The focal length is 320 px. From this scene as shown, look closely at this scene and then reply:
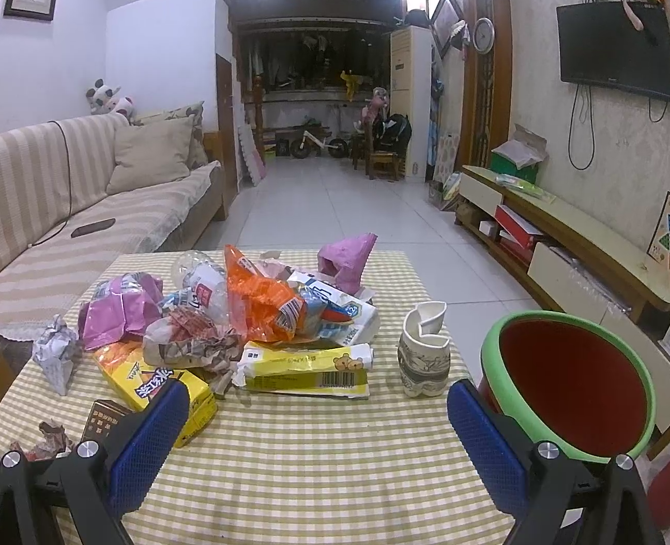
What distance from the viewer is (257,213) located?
2102 millimetres

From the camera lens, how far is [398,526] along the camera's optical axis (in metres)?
0.165

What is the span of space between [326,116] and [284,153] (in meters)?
0.876

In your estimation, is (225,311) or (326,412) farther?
(225,311)

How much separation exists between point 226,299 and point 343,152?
4201 millimetres

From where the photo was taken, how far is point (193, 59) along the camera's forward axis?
1543mm

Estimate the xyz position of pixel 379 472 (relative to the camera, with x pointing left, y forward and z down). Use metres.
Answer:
(-0.036, 0.205, 0.150)

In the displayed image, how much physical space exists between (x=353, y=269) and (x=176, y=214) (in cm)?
94.4

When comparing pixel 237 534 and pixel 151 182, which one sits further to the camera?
pixel 151 182

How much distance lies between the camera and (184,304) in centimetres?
32.4

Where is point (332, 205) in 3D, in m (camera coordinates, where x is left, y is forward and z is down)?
(0.018, 2.285, -0.485)

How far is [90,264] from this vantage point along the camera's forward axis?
1.986ft

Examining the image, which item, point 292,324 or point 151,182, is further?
point 151,182

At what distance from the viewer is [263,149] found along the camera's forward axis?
384.1 cm

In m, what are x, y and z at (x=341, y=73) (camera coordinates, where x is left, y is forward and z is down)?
(-0.124, 3.820, -2.774)

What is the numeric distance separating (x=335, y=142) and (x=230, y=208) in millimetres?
2608

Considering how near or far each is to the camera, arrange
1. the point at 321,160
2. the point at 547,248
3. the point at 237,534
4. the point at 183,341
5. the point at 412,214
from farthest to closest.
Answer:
the point at 321,160, the point at 412,214, the point at 547,248, the point at 183,341, the point at 237,534

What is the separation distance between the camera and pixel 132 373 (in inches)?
9.20

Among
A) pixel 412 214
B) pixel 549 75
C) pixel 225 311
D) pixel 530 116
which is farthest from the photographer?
pixel 412 214

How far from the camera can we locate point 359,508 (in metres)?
0.178

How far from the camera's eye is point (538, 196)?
1319 millimetres

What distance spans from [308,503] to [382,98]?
3664 mm

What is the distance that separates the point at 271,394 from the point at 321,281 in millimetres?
133
